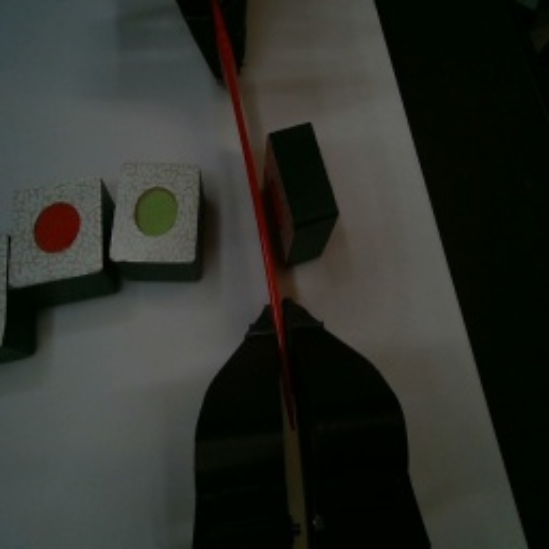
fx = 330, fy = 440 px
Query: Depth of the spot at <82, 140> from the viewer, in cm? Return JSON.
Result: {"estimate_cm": 15.2}
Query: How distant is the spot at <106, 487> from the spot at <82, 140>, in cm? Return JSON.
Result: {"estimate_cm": 11.4}
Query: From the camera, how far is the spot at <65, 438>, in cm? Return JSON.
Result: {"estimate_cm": 12.4}
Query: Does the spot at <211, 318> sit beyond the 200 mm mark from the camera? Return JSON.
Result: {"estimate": false}
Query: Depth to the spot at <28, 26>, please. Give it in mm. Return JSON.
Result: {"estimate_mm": 163}
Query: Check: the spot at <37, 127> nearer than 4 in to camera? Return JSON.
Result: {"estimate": false}
